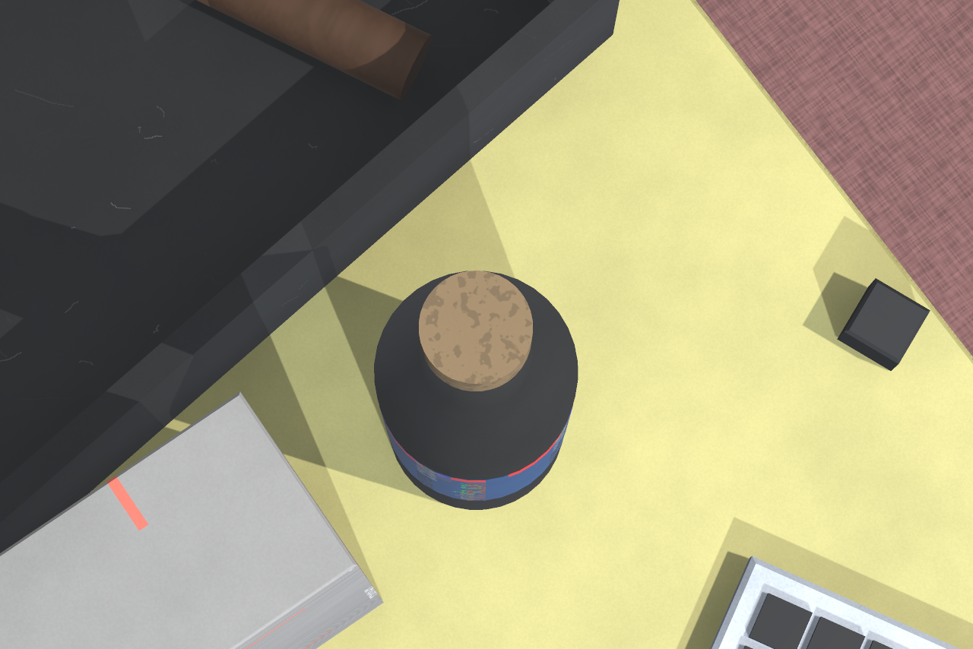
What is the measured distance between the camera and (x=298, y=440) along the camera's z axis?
990mm

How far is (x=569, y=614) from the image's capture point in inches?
38.66

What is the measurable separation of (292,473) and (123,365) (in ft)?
0.757

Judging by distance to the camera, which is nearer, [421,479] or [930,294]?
[421,479]

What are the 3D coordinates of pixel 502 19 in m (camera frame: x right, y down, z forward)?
(0.006, -0.106, 1.008)

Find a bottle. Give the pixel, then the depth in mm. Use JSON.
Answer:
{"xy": [476, 387], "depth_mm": 769}

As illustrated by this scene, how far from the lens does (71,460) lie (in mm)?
914

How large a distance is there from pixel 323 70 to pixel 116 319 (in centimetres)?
11.1

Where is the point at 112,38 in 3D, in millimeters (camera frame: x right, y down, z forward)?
(-129, -99, 1007)

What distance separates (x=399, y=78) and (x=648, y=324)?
0.119m

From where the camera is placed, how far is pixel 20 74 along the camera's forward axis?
100.5 cm

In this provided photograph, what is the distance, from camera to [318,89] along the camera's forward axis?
3.295ft

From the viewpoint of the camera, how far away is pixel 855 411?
3.255ft

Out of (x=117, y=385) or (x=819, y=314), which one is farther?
(x=819, y=314)

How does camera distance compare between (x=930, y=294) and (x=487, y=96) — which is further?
(x=930, y=294)

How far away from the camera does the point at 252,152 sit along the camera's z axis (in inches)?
39.41

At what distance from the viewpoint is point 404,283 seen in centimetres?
99.8

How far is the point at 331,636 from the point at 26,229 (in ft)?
0.573
